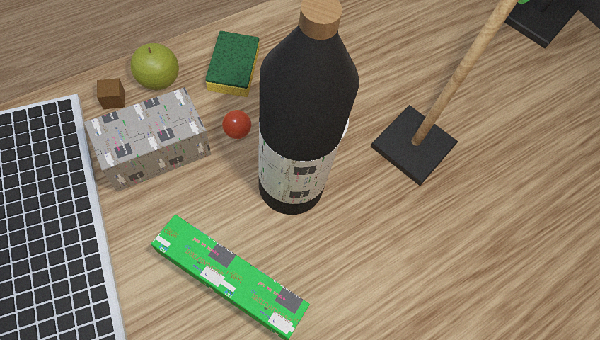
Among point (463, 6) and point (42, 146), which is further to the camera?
point (463, 6)

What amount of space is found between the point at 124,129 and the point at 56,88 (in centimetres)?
17.6

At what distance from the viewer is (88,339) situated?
47.4cm

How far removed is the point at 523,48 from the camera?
741 mm

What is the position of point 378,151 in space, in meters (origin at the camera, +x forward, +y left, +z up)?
(0.622, -0.112, 0.026)

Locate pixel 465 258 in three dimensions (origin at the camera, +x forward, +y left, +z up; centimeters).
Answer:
(56.9, -21.4, -11.5)

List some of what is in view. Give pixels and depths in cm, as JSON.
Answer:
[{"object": "block", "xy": [110, 93], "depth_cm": 59.6}, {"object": "sponge", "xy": [233, 64], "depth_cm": 63.8}, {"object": "box", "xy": [231, 277], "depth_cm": 49.6}]

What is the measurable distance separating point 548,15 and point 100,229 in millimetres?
788

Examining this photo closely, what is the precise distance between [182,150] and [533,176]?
0.493 metres

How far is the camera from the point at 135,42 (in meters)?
1.496

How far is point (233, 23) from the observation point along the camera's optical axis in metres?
0.708

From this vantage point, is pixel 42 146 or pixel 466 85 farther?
pixel 466 85

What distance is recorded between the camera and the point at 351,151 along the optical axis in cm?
62.4

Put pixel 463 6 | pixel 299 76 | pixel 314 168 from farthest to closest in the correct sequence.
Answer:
1. pixel 463 6
2. pixel 314 168
3. pixel 299 76

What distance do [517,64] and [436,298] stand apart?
423mm

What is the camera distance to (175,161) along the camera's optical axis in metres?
0.571

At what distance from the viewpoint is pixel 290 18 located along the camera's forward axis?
0.723m

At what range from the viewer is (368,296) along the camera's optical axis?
1.763 ft
